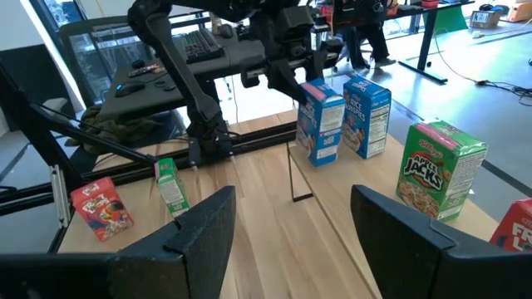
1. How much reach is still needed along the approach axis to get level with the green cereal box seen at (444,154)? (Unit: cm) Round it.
18
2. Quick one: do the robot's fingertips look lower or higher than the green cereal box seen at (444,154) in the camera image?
lower
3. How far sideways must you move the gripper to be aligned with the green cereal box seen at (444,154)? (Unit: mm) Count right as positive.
184
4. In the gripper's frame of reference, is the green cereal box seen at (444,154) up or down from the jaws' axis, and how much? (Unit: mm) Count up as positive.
-56
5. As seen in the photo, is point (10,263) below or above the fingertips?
below
